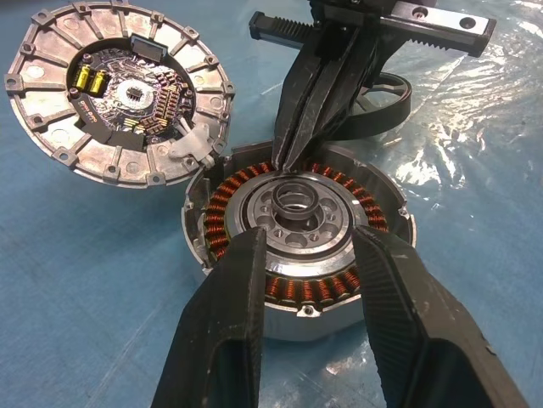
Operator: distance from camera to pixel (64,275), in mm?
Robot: Approximately 152 mm.
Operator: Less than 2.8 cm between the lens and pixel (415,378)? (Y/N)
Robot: N.
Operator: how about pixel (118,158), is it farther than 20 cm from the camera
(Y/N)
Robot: N.
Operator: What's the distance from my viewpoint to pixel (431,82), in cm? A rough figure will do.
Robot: Approximately 31 cm.
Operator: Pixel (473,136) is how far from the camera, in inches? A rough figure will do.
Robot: Approximately 10 in.
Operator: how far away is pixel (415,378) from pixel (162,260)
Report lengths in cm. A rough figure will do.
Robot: Approximately 13 cm.
